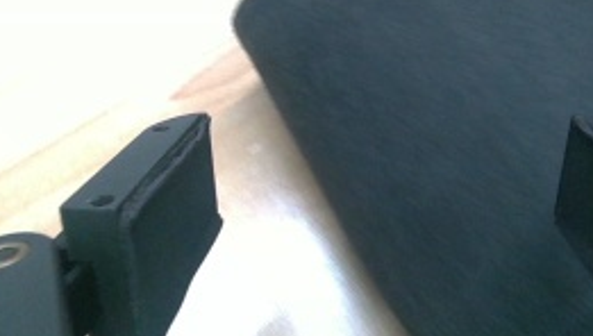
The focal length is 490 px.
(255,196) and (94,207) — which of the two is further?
(255,196)

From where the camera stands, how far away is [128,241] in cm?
7.5

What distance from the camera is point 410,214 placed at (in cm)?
14.6

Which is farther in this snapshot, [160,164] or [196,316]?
[196,316]

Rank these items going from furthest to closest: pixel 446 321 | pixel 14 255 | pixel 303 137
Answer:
pixel 303 137 → pixel 446 321 → pixel 14 255

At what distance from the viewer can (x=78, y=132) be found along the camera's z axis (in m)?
0.190

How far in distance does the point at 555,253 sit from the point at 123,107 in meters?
0.158

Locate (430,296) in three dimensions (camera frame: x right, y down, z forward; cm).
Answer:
(3.7, 3.5, 13.2)

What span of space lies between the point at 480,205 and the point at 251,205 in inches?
3.00

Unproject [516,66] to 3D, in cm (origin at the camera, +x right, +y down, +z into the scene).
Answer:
(8.0, -3.7, 17.0)

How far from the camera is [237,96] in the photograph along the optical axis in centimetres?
19.3

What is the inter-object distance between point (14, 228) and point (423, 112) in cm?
14.1

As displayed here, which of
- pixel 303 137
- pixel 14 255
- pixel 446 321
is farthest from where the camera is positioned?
pixel 303 137

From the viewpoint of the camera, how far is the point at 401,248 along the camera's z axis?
0.141m

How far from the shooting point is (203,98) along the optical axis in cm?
19.3

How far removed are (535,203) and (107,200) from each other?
0.123m

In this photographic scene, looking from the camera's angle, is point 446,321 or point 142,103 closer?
point 446,321

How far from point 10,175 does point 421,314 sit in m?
0.148

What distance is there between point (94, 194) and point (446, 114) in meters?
0.119

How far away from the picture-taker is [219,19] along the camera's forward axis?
211mm

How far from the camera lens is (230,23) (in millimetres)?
209

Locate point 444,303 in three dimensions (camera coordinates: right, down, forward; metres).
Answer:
(0.040, 0.036, 0.130)

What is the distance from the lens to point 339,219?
6.19 inches
